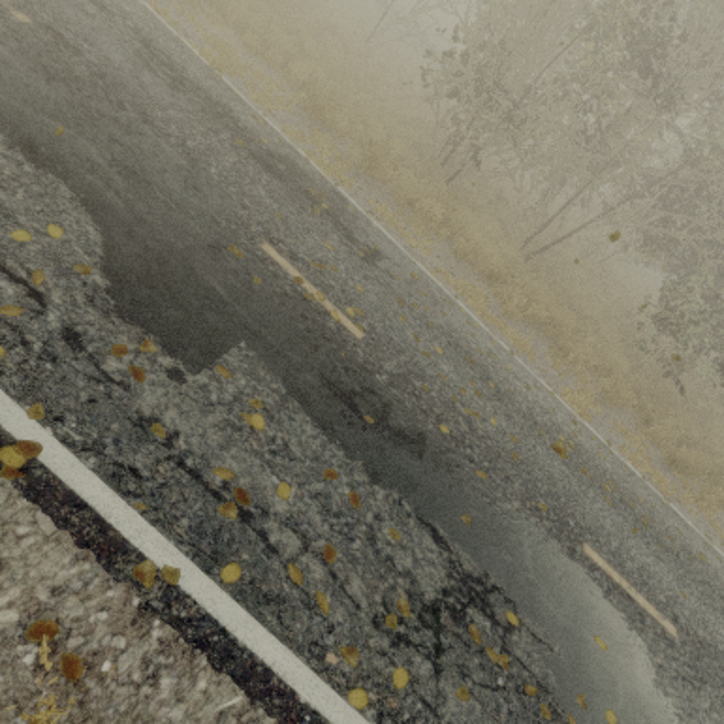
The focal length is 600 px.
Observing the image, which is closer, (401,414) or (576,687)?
(576,687)

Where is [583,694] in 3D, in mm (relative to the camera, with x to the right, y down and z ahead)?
(1901, 2851, 5106)

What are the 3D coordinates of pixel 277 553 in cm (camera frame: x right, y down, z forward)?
(-58, 132, 412)

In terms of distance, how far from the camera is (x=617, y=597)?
658 cm

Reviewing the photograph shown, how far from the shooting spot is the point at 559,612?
18.7ft

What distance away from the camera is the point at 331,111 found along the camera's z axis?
11842 millimetres

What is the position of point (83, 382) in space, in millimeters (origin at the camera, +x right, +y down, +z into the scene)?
(-1862, 141, 4040)

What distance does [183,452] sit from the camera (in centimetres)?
418

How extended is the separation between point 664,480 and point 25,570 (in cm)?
1069

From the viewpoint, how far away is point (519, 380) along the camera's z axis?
9.26 metres

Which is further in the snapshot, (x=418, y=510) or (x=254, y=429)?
(x=418, y=510)

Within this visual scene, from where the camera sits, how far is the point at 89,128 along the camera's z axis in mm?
5994

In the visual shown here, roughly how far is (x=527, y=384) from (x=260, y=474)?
5.89m

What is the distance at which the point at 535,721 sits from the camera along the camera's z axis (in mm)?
4598

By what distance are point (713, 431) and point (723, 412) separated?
243 centimetres

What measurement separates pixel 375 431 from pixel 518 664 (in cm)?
230

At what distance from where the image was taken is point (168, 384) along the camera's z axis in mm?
4478

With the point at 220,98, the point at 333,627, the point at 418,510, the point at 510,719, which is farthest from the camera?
the point at 220,98

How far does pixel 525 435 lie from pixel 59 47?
23.4ft

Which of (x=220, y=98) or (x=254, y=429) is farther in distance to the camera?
(x=220, y=98)

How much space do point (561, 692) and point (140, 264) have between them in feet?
16.6

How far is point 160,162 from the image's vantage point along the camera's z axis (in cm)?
644

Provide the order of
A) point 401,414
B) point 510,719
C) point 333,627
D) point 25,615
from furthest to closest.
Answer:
point 401,414 → point 510,719 → point 333,627 → point 25,615
